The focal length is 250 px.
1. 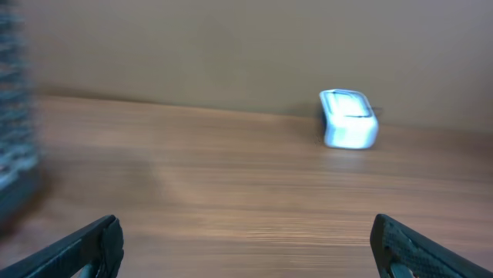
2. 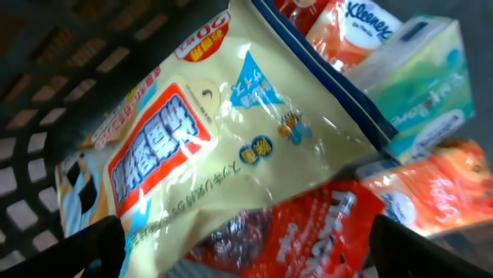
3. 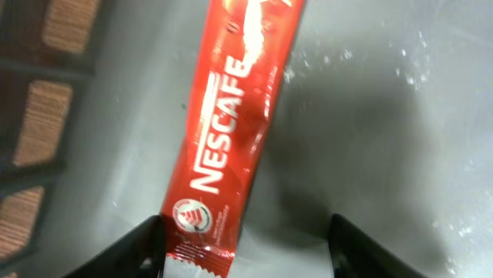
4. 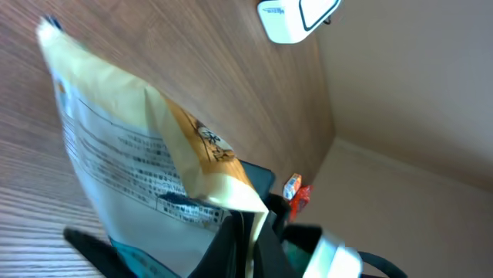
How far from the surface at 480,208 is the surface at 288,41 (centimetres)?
Straight line: 84.6 centimeters.
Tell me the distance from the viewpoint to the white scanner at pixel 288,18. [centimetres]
Maybe 37.7 centimeters.
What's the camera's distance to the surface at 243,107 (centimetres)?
Approximately 46.0 centimeters.
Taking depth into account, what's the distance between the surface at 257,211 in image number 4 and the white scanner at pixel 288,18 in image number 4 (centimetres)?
Just about 36.5 centimeters.
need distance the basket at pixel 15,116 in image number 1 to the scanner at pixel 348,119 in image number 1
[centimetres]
About 51.1 centimeters.
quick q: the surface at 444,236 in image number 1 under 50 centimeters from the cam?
yep
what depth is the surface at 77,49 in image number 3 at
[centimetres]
Depth: 7.6 centimeters.
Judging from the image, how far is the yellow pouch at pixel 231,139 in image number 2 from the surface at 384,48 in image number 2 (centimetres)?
Around 9.9 centimeters.
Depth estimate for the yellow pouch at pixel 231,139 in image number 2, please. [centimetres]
13.0 centimeters or so.
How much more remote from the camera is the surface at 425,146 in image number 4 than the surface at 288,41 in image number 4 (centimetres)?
My estimate is 33.2 centimeters.
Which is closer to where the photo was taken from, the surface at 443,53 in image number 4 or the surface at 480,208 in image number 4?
That would be the surface at 443,53 in image number 4.
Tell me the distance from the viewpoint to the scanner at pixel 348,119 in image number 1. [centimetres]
Somewhere near 50.2 centimeters.
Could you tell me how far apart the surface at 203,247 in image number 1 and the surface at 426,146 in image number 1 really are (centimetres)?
I get 56.1 centimeters.
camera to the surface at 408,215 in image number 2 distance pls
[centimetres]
Maybe 16.2 centimeters.
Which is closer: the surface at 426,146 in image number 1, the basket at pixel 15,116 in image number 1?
Should be the basket at pixel 15,116 in image number 1.
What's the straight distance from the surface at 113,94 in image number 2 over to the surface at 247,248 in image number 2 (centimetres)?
The distance is about 15.8 centimeters.
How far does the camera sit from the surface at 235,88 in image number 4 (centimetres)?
The depth is 42.4 centimeters.
